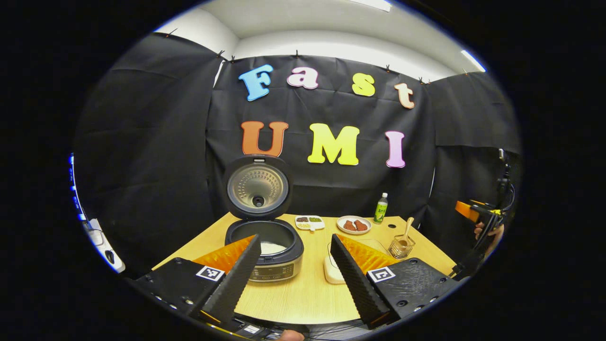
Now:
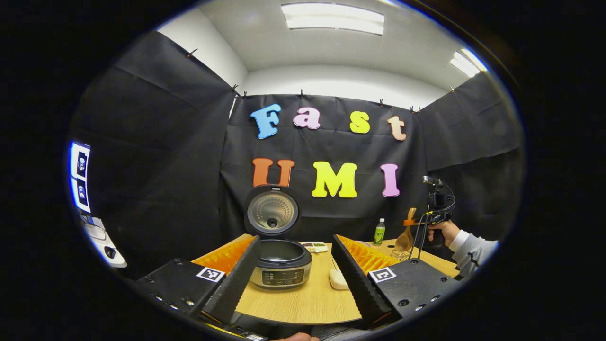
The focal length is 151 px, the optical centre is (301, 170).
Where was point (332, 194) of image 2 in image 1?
[331, 160]
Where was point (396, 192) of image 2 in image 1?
[402, 163]
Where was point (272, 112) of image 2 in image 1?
[263, 73]
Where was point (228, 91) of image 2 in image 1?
[213, 57]
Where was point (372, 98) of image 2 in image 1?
[378, 63]
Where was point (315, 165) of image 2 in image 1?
[312, 127]
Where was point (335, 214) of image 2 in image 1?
[334, 183]
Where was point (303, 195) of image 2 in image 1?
[297, 161]
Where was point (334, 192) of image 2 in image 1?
[333, 159]
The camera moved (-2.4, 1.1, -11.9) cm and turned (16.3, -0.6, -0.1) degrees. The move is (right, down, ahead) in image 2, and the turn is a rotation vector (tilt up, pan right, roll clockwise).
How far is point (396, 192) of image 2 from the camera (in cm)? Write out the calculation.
In image 1: (402, 163)
Lens distortion: too large to triangulate
Estimated depth ≈ 104.2 cm
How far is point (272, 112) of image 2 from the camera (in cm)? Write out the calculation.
In image 1: (263, 73)
Lens distortion: too large to triangulate
Estimated depth ≈ 124.4 cm
